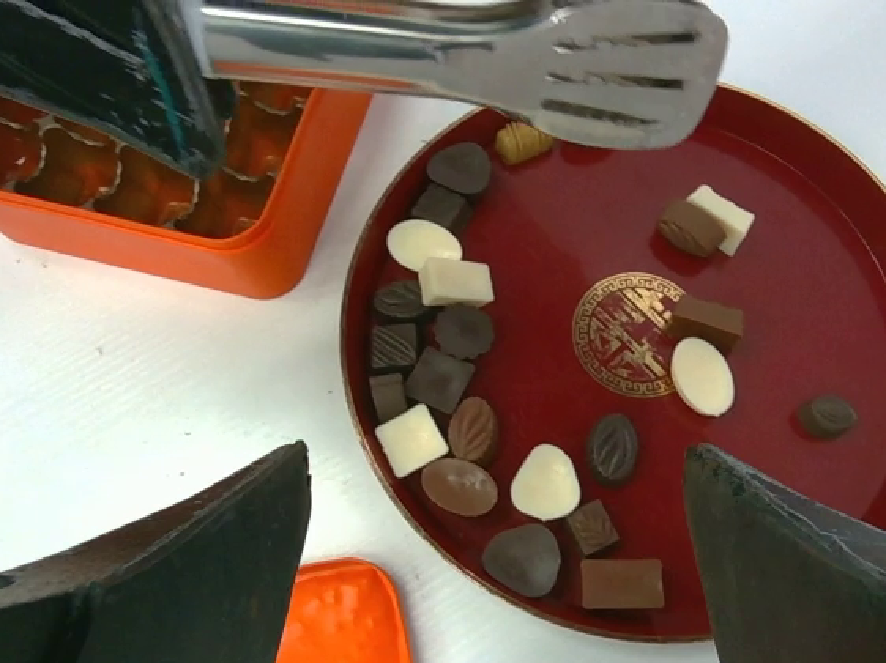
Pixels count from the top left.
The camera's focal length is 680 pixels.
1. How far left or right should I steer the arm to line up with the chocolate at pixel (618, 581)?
Right: 54 millimeters
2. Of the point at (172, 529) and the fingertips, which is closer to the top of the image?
The fingertips
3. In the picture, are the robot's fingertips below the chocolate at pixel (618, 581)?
No
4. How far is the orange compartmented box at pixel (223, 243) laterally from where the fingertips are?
Left: 127 millimeters
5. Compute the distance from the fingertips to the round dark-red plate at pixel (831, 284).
289 millimeters
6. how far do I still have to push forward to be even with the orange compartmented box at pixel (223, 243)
166 millimeters
